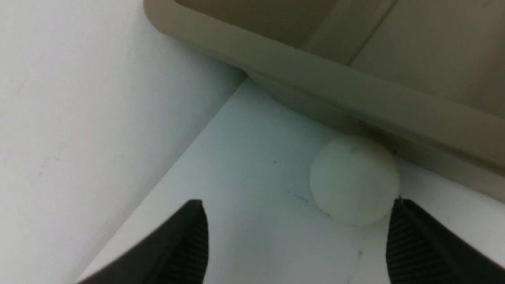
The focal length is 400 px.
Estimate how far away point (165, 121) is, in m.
0.242
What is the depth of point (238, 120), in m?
0.263
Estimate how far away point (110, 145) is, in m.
0.218
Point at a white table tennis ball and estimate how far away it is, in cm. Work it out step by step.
Pixel: (355, 178)
Edges: (333, 218), (375, 142)
Apparent size = √((375 − 333)² + (218 − 142)²) = 87 px
True size ≈ 4.8 cm
Distance from the camera = focal length × true size / apparent size = 400 × 4.8 / 87 = 22.1 cm
